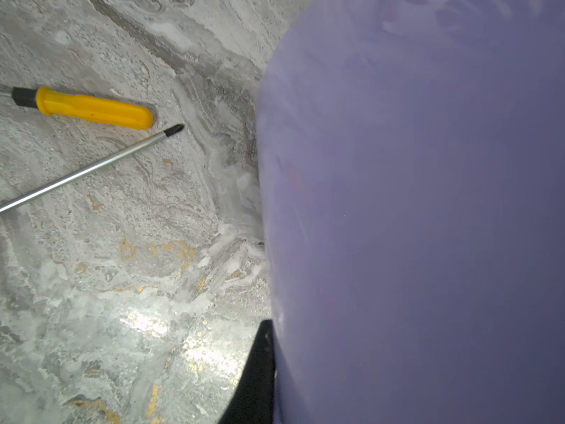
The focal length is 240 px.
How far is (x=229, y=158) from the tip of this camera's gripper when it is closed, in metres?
0.14

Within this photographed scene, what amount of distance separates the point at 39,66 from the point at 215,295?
20.2 centimetres

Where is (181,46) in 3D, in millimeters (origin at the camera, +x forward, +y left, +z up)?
(191, 83, 127)

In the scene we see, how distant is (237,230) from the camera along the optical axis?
202mm

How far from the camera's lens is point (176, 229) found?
0.624ft

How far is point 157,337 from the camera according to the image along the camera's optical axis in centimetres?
18.9

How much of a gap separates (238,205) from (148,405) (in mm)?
159

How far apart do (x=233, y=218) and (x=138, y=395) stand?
0.14 m

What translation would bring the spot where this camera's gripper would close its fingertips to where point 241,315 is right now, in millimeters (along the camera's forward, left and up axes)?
(107, 36, -34)

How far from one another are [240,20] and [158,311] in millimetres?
237

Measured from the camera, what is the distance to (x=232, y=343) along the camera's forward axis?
0.20m

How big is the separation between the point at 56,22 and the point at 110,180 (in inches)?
4.48

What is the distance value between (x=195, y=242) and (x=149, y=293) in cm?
4.9

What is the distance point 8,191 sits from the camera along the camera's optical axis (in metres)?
0.16

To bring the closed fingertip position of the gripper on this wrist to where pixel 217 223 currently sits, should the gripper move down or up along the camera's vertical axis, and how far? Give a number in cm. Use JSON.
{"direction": "up", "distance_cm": 3.9}

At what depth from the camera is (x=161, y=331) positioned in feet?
0.62

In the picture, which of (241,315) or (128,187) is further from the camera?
(241,315)

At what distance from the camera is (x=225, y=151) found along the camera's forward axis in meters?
0.20

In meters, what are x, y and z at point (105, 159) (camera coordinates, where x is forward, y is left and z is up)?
(0.174, 0.129, 0.036)

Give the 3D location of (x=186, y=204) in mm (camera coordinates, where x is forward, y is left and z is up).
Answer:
(192, 77, 6)

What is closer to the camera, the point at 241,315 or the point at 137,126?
the point at 137,126

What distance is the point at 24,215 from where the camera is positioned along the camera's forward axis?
0.542 feet

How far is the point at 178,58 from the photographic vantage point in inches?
7.48
